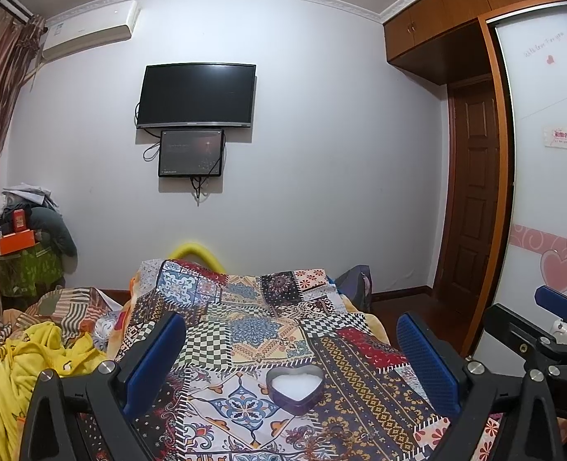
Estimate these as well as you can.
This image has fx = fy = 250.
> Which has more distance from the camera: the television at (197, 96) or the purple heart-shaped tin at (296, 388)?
the television
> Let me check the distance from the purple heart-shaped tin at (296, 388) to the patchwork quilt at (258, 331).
0.20 m
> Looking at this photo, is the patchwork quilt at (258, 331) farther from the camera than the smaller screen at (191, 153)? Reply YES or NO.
NO
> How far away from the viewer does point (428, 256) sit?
2.12 m
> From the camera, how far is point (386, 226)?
1.92 m
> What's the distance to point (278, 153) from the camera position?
1.60 m
